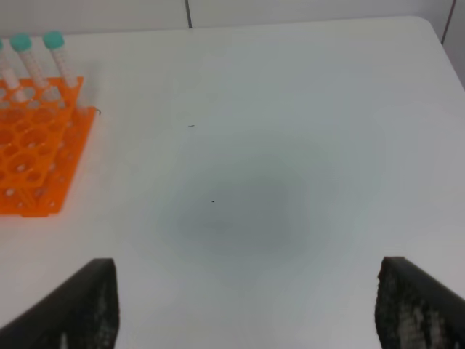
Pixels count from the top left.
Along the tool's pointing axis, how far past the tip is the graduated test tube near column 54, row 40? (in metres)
Roughly 0.401m.
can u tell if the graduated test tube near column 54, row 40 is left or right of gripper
Left.
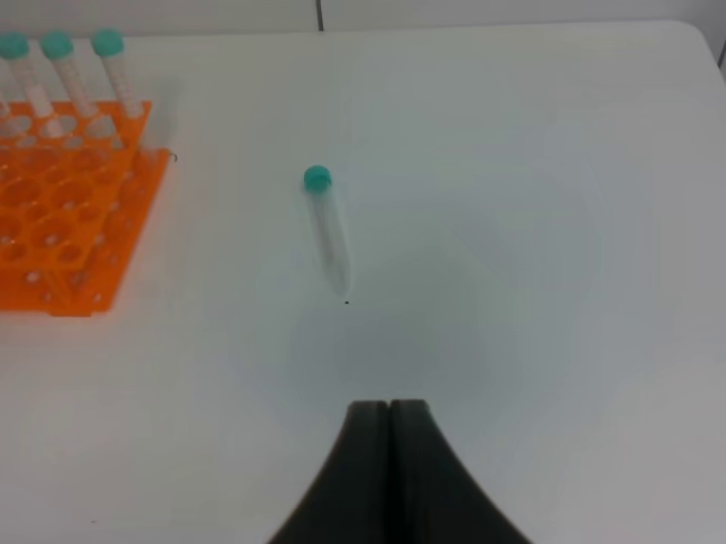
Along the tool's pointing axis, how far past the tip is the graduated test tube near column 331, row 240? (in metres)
Roughly 0.373m.
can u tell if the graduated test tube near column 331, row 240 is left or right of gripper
Left.
